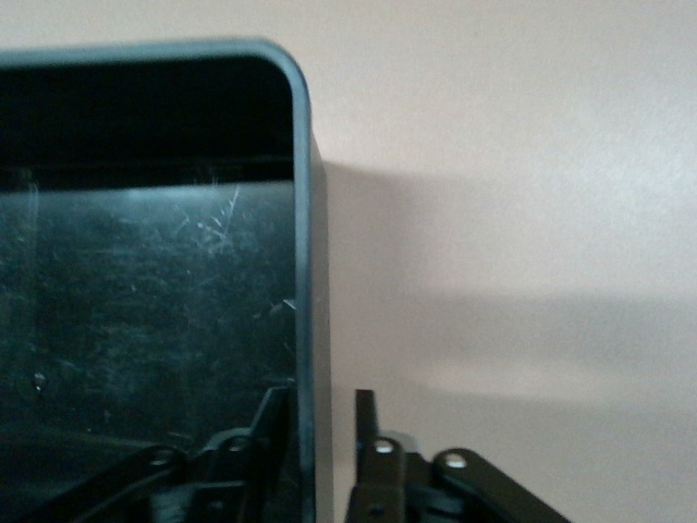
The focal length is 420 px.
**Question:** the spot at [640, 32] vs the spot at [247, 452], which is further away
**Answer:** I think the spot at [640, 32].

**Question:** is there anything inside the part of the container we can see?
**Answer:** no, the part in view looks empty apart from the gripper finger reaching in.

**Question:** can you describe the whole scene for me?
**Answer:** a dark plastic bin with a rounded corner and a scuffed, scratched bottom sits on the left, on a plain pale surface. two black gripper fingers come in from the bottom, one on each side of the bin's right wall. there's a soft shadow on the surface to the right.

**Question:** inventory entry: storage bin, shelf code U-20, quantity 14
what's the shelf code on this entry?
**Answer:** the shelf code is U-20.

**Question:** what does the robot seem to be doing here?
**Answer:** gripping the side of a bin

